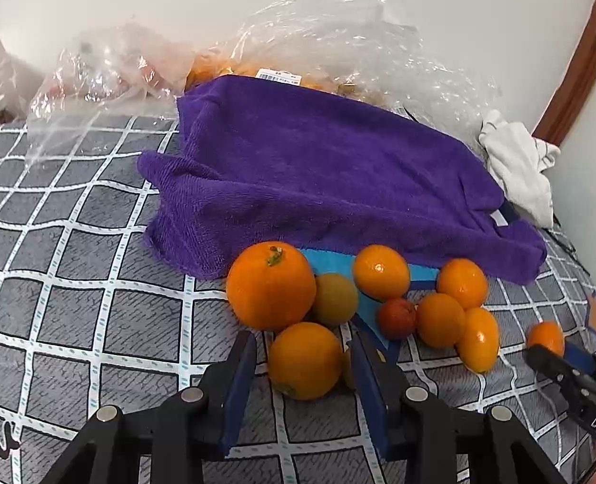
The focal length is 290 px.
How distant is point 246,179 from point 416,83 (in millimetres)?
355

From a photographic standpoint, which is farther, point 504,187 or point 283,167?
point 504,187

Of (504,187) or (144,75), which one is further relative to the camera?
(504,187)

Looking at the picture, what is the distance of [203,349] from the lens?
122 millimetres

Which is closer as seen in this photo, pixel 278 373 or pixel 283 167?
pixel 278 373

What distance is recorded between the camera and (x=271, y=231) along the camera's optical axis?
0.161m

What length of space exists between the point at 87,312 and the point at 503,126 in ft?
1.911

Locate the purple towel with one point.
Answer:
[332,172]

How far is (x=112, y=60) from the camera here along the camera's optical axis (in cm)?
22.2

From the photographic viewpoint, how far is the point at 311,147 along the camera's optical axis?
26.7 cm

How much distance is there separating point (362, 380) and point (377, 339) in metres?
0.068

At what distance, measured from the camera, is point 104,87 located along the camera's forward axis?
0.217m

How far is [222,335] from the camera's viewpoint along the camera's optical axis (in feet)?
0.423

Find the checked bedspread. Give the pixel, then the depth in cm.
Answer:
(70, 296), 11.6 cm

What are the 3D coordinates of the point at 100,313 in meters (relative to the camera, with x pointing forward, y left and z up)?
(0.116, 0.096, -0.033)

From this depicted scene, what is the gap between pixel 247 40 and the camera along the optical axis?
323mm

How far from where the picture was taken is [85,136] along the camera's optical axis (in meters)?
0.199

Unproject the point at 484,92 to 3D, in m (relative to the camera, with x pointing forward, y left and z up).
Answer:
(0.355, -0.296, 0.248)

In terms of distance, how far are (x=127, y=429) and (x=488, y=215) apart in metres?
0.356
